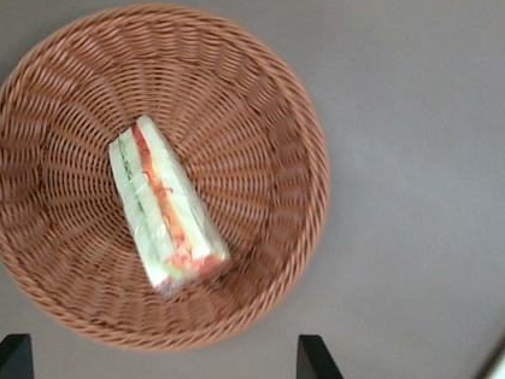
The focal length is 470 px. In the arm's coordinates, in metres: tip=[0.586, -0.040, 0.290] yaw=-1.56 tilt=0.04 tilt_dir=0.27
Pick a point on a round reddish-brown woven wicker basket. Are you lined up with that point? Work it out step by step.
Round reddish-brown woven wicker basket: at (45, 92)
Spot straight below the gripper: (187, 239)
Offset right in the picture ≈ -0.124 m
Offset up in the picture ≈ 0.109 m
Picture right, in the arm's axes = (cos(yaw), sin(yaw)) = (cos(-1.56), sin(-1.56)) = (0.011, -1.000)
Picture up, in the arm's axes = (-sin(yaw), cos(yaw)) = (1.000, 0.011)
Move = offset right * picture right + offset up * picture up = -0.124 * (0.011, -1.000) + 0.109 * (1.000, 0.011) = (0.108, 0.125) m
Target = tip + move = (0.586, -0.040) + (0.108, 0.125) = (0.694, 0.085) m
Length of the move = sqrt(0.108^2 + 0.125^2) = 0.165 m
Lined up (within 0.02 m)? 0.165 >= 0.02, so no
